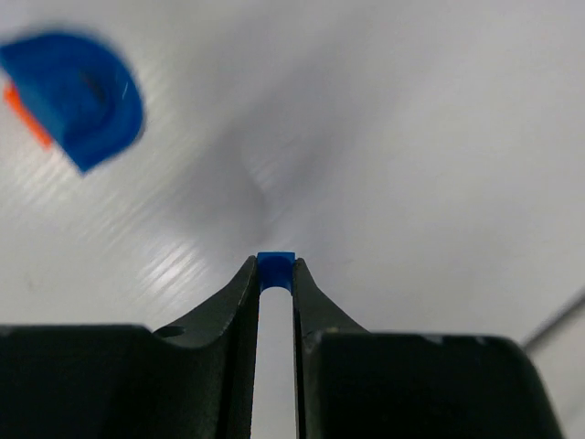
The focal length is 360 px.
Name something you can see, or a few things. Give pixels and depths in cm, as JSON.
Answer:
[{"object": "small blue brick", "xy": [275, 267], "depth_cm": 14.5}]

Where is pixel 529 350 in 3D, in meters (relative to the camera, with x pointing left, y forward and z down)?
(-0.186, 0.276, 0.101)

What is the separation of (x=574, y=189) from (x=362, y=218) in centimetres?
15.3

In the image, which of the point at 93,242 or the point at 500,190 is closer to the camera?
the point at 93,242

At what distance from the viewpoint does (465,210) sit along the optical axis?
0.22 metres

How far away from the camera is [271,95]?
16.7cm

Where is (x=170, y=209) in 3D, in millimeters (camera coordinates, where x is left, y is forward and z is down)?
(58, 173, -6)

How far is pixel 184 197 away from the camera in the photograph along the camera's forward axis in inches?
6.79

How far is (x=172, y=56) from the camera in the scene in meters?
0.15

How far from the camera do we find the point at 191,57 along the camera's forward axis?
154 millimetres

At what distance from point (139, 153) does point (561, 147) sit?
245mm

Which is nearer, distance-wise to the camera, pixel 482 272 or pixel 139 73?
pixel 139 73

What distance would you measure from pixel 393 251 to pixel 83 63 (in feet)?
0.59

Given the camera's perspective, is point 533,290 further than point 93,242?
Yes

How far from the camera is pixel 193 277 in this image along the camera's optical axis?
0.614 feet

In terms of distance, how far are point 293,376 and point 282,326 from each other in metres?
0.04

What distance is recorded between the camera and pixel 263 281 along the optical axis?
146 millimetres

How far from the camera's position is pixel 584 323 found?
27.6cm
